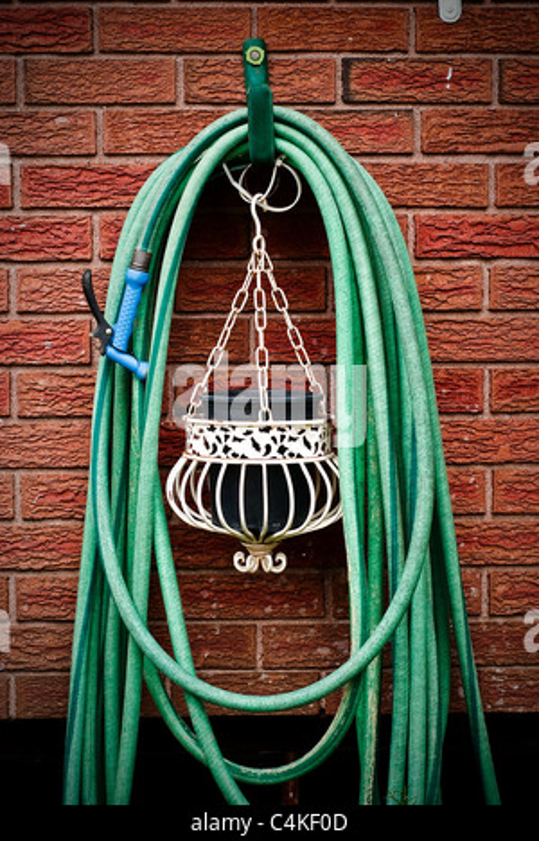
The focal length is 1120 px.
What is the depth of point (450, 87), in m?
1.626
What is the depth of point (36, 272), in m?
1.641
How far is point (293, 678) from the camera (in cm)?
166.7
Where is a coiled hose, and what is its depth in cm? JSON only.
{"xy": [367, 496], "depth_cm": 151.5}
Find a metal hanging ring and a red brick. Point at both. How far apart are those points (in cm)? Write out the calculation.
Metal hanging ring: at (268, 191), depth ≈ 151.2 cm
Red brick: at (101, 81), depth ≈ 162.1 cm
Offset in the image plane ≈ 30.2 cm
Depth offset = 162.1 - 151.2 = 10.9 cm
Total distance = sqrt(offset in the image plane^2 + depth offset^2) = sqrt(30.2^2 + 10.9^2) = 32.1 cm
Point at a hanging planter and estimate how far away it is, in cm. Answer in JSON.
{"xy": [257, 437], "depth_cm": 141.7}
